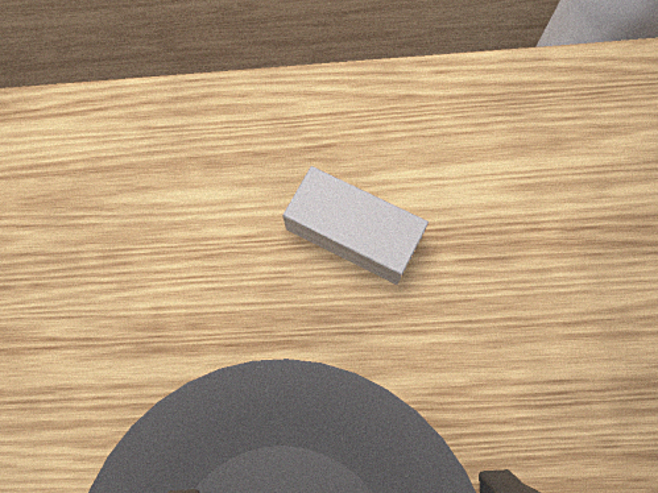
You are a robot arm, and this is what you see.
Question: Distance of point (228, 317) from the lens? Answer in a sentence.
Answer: The distance between the lens and point (228, 317) is 40.4cm.

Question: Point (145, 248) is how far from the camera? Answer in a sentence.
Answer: In this image, the depth of point (145, 248) is roughly 41.9cm.

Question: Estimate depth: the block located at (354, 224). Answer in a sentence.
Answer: The distance from the camera to the block located at (354, 224) is 38.9cm.

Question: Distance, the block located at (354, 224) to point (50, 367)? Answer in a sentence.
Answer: Taking depth into account, the block located at (354, 224) and point (50, 367) are 22.3cm apart.

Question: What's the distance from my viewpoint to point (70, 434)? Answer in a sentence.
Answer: The depth of point (70, 434) is 38.3cm.

